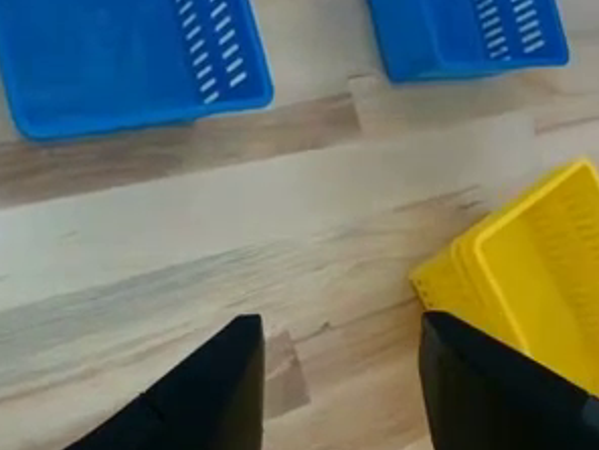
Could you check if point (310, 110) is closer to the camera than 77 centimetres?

yes

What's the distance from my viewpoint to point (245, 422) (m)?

0.083 metres

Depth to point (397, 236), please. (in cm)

38.8 centimetres

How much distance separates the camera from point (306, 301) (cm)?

34.9 centimetres

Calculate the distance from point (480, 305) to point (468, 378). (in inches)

10.3 inches

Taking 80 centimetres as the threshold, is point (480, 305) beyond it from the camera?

no

